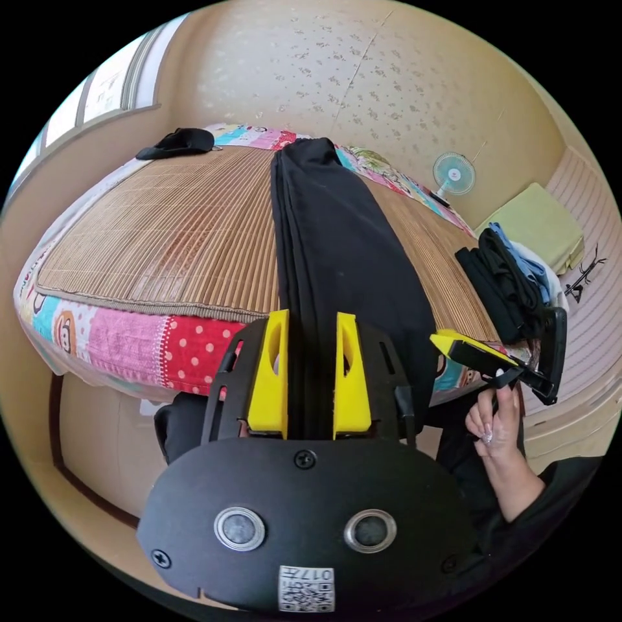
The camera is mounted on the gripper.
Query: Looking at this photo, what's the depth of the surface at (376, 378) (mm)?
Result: That's 78mm.
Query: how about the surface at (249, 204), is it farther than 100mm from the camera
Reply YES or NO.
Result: YES.
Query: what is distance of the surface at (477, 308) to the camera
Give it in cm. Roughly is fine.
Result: Around 40cm.
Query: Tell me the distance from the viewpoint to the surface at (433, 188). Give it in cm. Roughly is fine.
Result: It's 122cm away.
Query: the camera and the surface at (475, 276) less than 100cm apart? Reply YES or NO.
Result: YES.
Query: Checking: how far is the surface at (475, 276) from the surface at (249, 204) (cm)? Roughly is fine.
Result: My estimate is 68cm.
